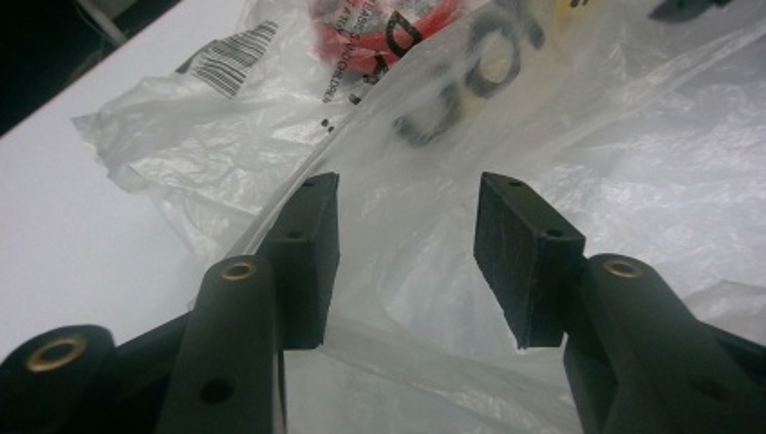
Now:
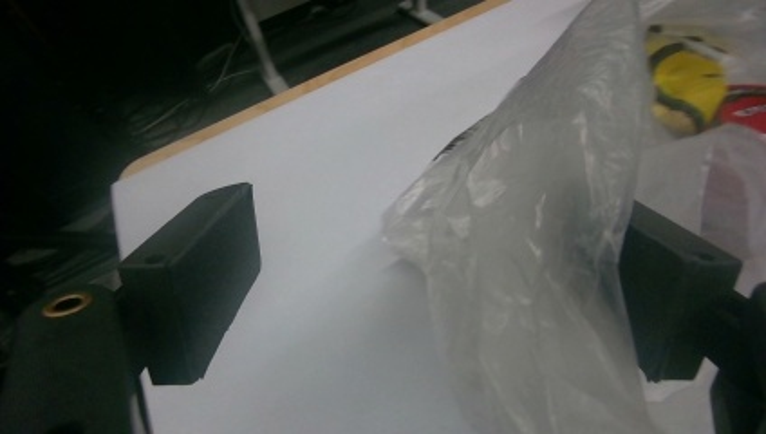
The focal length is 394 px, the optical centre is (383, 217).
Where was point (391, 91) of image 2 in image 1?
[159, 55]
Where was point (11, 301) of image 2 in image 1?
out of view
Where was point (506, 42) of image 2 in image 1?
out of view
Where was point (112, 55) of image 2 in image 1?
out of view
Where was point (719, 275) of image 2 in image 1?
on the gripper
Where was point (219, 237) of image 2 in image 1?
on the gripper
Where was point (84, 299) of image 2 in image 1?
on the gripper
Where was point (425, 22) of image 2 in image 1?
out of view
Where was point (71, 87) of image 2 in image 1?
out of view
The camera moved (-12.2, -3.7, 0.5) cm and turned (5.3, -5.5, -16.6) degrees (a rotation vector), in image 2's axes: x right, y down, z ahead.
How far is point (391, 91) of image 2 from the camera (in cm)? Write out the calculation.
Same point in image 1: (159, 55)
Lens distortion: small
Corrected for the turn = (159, 55) rotated by (-5.3, 5.5, 16.6) degrees = (259, 55)
Parallax in x = 259 - 391 = -132 px
Pixels from centre = 259 - 383 = -124 px
Depth = (focal length * move right - pixels from centre * move ahead) / parallax = (394 * (-12.2) - (-124) * 0.5) / (-132) = (-4806.8 - (-62)) / (-132) = -4744.8 / (-132) = 35.9 cm
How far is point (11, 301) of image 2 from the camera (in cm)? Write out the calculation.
Same point in image 1: out of view, so can't triangulate
Estimated depth: about 111.6 cm
